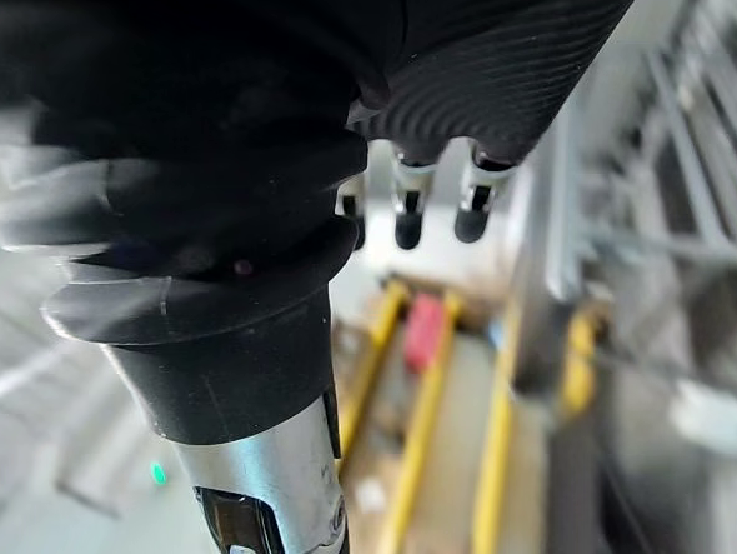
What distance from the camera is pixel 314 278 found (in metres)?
0.066

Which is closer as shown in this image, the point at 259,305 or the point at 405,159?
the point at 259,305

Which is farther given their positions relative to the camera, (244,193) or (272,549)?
(272,549)

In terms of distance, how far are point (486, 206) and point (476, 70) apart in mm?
100

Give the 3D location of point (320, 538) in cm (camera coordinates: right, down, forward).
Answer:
(-1.2, 6.4, 8.9)

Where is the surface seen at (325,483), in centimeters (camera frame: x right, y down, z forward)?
(-1.0, 4.9, 8.8)

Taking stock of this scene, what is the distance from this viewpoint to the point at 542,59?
0.229 ft

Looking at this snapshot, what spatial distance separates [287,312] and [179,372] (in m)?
0.022

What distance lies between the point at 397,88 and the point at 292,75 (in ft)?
0.099

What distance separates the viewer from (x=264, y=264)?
0.204 feet

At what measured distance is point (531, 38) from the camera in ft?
0.211

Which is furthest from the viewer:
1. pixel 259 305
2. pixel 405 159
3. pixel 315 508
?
pixel 405 159

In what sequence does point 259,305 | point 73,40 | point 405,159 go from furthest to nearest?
1. point 405,159
2. point 259,305
3. point 73,40

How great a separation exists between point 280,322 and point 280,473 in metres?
0.035

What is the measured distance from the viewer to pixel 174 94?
0.151ft

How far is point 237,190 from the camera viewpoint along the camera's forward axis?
53 mm

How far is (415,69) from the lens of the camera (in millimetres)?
70

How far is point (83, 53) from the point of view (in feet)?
0.134

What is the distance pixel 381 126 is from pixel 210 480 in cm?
8.7

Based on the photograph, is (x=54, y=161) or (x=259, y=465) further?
(x=259, y=465)

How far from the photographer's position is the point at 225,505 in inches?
3.07

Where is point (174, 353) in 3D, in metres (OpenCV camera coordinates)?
(-0.033, 0.013, 0.063)

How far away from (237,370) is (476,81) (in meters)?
0.071
